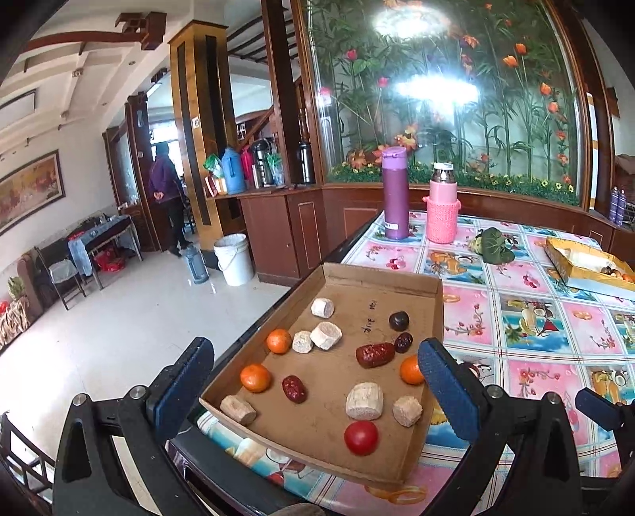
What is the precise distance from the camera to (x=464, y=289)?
362 mm

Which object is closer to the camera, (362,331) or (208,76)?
(362,331)

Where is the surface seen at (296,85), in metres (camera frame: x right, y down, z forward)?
(-0.144, -1.321, 1.413)

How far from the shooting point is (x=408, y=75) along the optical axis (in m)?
1.022

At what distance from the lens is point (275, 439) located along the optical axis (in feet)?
0.624

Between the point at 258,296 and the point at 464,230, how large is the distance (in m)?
1.544

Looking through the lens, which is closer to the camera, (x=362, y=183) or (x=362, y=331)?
(x=362, y=331)

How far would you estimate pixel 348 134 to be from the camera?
138.6cm

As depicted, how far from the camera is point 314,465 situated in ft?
0.462

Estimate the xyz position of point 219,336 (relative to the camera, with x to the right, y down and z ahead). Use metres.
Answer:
(-0.627, 0.451, 1.449)

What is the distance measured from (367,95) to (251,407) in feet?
5.218

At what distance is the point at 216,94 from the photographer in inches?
66.27

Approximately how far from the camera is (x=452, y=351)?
258mm

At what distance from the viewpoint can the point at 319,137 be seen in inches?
55.84

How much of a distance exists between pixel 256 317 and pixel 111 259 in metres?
3.225

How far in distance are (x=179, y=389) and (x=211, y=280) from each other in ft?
7.516

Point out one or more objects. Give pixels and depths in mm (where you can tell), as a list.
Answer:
- red tomato [360,437]: 164 mm
- cardboard tray [435,314]

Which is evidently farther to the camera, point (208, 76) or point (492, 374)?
point (208, 76)
